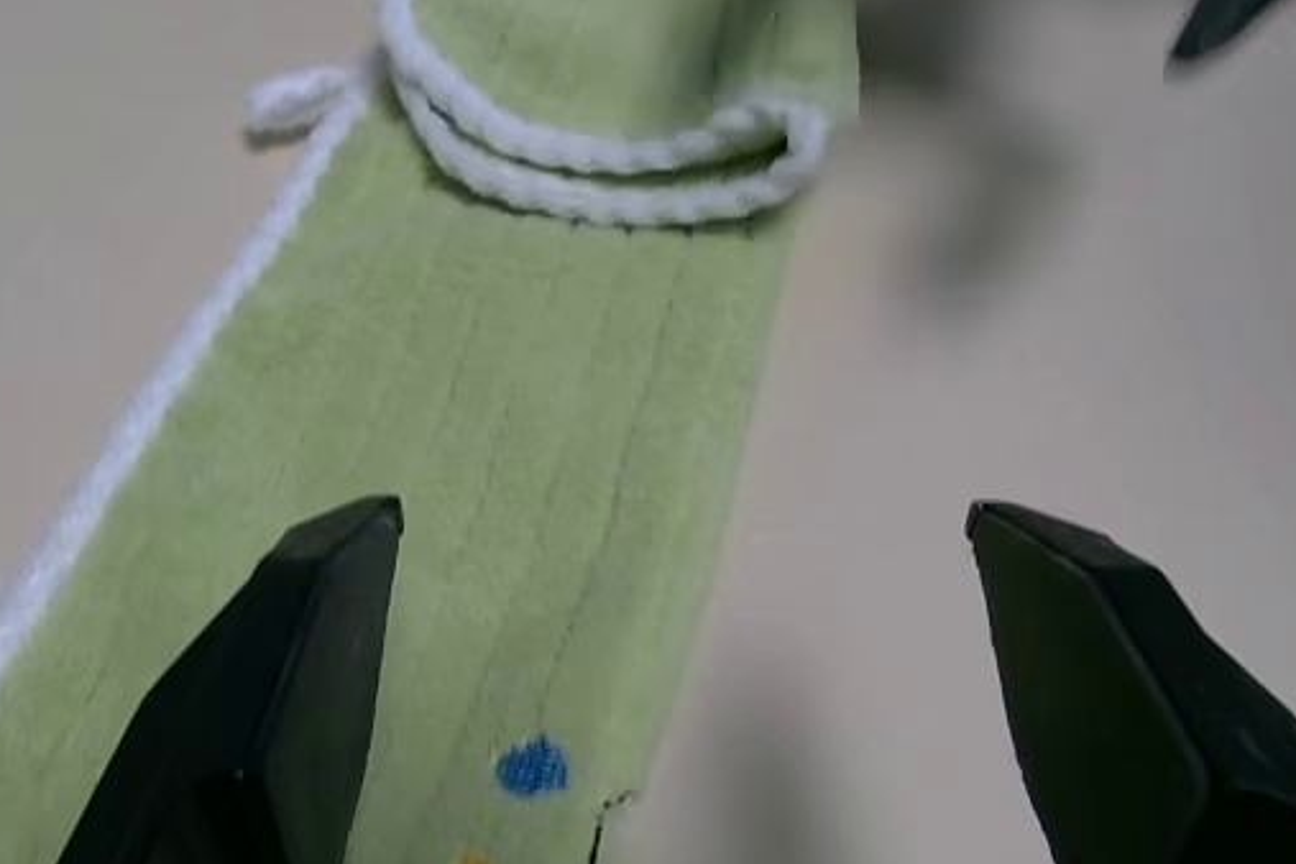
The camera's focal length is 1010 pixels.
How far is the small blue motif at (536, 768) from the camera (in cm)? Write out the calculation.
Physical span ≈ 1.2 cm
Endpoints: (502, 784), (565, 756)
Apparent span = √((565 - 502)² + (784 - 756)²) = 69 px
Depth = focal length · physical span / apparent span = 1010 · 1.2 / 69 = 17.6 cm
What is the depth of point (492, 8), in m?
0.270
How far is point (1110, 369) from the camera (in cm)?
23.8
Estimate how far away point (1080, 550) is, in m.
0.103
